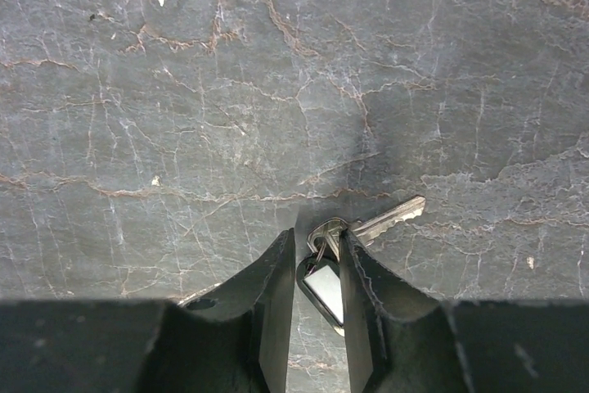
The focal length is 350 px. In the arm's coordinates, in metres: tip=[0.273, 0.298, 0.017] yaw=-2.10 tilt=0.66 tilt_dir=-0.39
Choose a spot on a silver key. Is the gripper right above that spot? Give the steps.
Silver key: pixel (388, 216)
Going straight down, the gripper lands at: (318, 232)
Offset right in the image ≈ 0.030 m
Offset up in the image ≈ 0.008 m
Image right, in the arm's axes = (cos(yaw), sin(yaw)) = (cos(-2.10), sin(-2.10)) = (-0.505, -0.863)
Image up, in the arm's axes = (-sin(yaw), cos(yaw)) = (0.863, -0.505)
Move = offset right × image right + offset up × image up = 0.030 × (-0.505, -0.863) + 0.008 × (0.863, -0.505) = (-0.008, -0.030) m
Goal = tip + move = (0.273, 0.298) + (-0.008, -0.030) = (0.265, 0.268) m
Distance to move = √((-0.008)² + (-0.030)²) = 0.031 m
Lined up (within 0.02 m)? 0.031 ≥ 0.02, so no
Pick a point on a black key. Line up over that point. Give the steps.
Black key: pixel (322, 288)
Going straight down, the gripper lands at: (318, 232)
Offset right in the image ≈ 0.002 m
Offset up in the image ≈ -0.027 m
Image right, in the arm's axes = (cos(yaw), sin(yaw)) = (cos(-2.10), sin(-2.10)) = (-0.505, -0.863)
Image up, in the arm's axes = (-sin(yaw), cos(yaw)) = (0.863, -0.505)
Move = offset right × image right + offset up × image up = 0.002 × (-0.505, -0.863) + (-0.027) × (0.863, -0.505) = (-0.024, 0.012) m
Goal = tip + move = (0.273, 0.298) + (-0.024, 0.012) = (0.249, 0.310) m
Distance to move = √((-0.024)² + 0.012²) = 0.027 m
Already lined up (within 0.02 m)? 0.027 ≥ 0.02, so no
